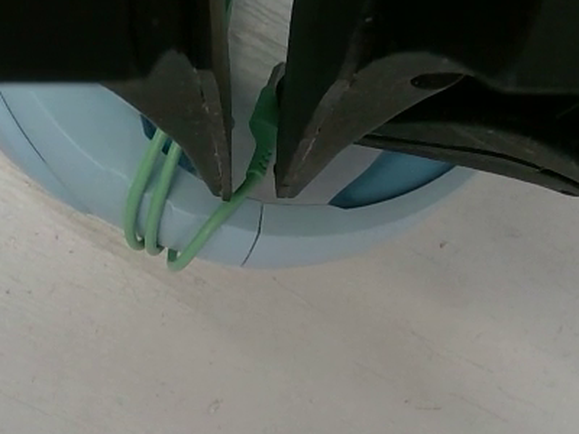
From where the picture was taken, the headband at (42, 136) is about 5.7in away.
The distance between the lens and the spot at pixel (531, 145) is 3.8in.
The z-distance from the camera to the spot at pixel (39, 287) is 8.8in.
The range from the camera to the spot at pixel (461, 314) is 9.9in.
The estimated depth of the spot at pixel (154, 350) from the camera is 9.1in.
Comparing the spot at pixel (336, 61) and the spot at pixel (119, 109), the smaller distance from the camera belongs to the spot at pixel (336, 61).
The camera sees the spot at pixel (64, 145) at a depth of 5.7in.
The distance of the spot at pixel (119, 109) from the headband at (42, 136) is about 0.9in.
